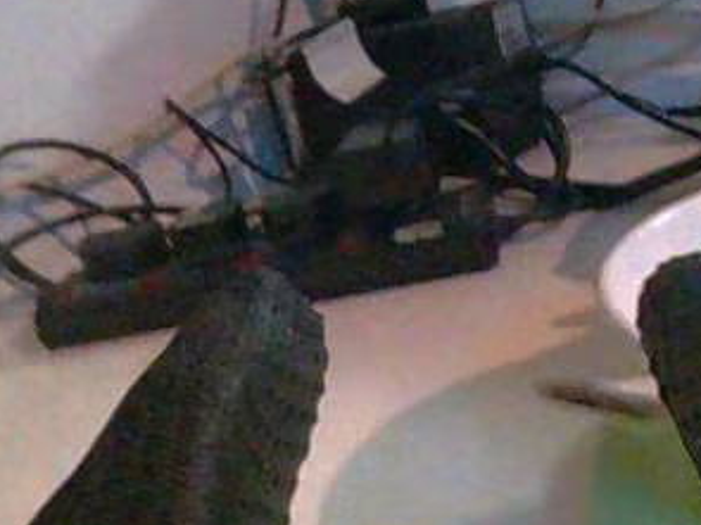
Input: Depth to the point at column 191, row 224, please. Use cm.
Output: 51.9 cm
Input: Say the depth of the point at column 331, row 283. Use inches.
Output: 19.3 in
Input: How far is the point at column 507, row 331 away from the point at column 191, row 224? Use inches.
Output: 7.9 in
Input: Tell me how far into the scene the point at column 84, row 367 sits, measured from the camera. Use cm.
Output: 48.7 cm
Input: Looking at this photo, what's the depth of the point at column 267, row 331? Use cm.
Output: 9.2 cm
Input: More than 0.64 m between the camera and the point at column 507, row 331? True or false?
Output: false
